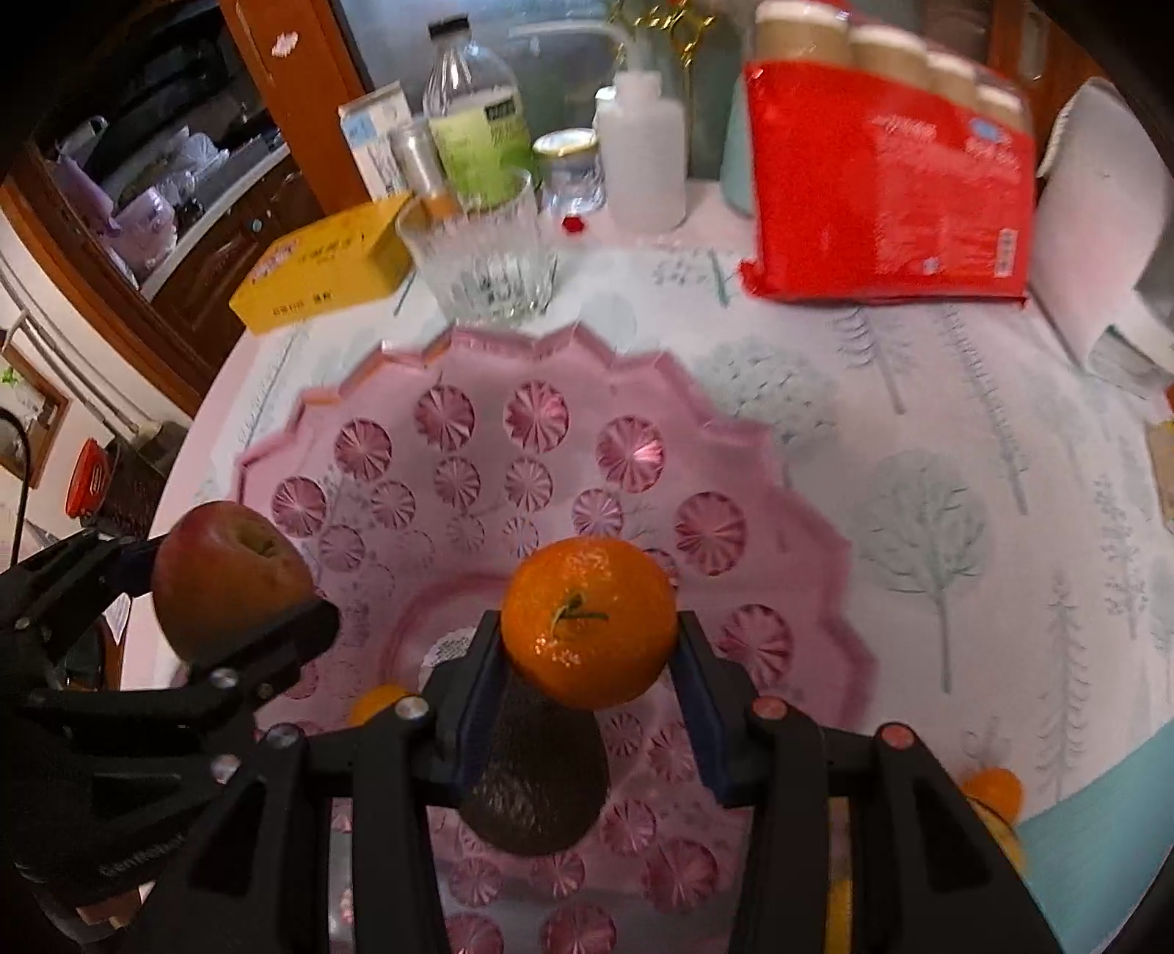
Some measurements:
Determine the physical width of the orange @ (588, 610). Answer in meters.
0.042m
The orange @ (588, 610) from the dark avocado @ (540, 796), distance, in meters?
0.069m
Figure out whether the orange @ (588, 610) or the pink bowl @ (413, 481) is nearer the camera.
the orange
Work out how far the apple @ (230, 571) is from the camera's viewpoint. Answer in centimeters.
9.6cm
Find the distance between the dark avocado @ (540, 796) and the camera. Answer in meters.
0.115m
